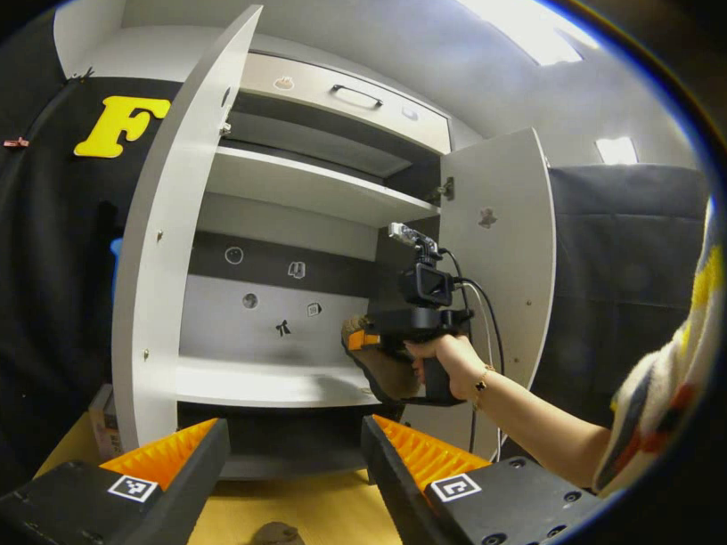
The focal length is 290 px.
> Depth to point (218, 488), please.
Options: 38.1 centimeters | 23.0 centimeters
38.1 centimeters
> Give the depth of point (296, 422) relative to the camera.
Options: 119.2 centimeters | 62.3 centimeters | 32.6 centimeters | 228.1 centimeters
62.3 centimeters
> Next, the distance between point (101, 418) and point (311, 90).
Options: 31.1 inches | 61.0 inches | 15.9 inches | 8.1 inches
31.1 inches
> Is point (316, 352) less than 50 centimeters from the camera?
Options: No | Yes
No
